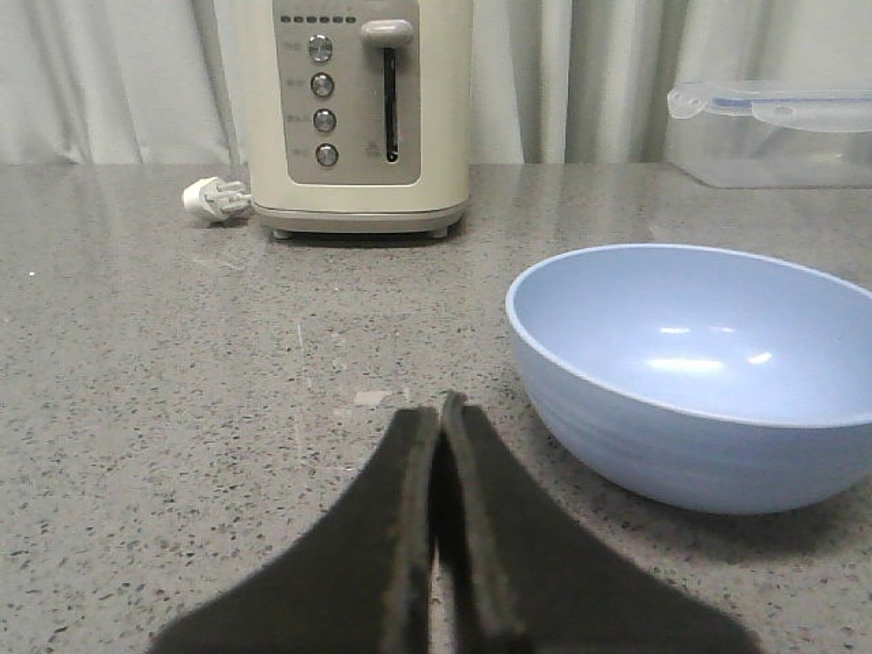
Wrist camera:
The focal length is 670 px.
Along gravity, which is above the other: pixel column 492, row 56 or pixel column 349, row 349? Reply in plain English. Pixel column 492, row 56 is higher.
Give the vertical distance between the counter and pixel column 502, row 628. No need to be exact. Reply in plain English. Its height is 10 cm.
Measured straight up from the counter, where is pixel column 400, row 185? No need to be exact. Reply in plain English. It's 4 cm up.
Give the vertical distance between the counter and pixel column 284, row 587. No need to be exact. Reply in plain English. It's 10 cm up.
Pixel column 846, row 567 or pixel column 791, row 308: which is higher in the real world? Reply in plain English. Pixel column 791, row 308 is higher.
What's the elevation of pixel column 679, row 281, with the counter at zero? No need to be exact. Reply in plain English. Its height is 4 cm.
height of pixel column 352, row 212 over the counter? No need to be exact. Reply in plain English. It's 3 cm up.
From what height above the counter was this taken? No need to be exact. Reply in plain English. It's 15 cm up.
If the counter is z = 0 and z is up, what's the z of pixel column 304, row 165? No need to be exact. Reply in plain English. Its height is 6 cm.
